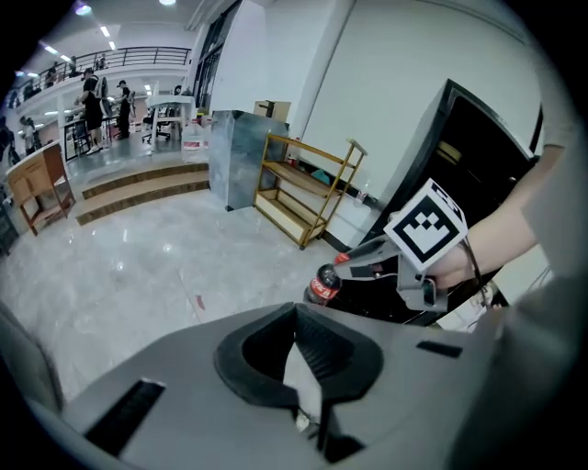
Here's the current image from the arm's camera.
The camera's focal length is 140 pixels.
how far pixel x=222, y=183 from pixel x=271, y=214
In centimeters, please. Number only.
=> 52.4
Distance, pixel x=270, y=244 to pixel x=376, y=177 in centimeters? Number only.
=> 100.2
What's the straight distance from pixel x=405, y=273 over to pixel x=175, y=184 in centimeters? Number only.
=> 181.8
